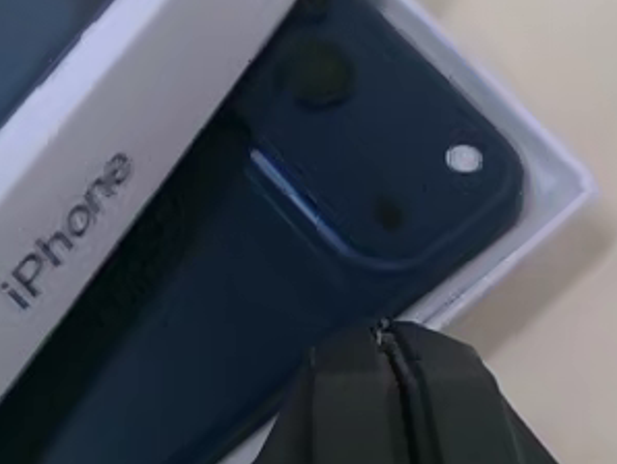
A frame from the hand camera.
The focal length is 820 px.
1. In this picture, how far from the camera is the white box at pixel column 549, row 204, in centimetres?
Looks like 14.7 centimetres.
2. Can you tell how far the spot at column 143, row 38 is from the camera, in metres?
It's 0.119 metres away.
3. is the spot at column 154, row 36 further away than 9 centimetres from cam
yes
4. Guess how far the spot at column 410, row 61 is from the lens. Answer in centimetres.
I'd estimate 15.6 centimetres.
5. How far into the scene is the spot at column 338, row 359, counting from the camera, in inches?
3.1 inches from the camera.
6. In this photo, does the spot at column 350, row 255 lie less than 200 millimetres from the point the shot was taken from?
yes
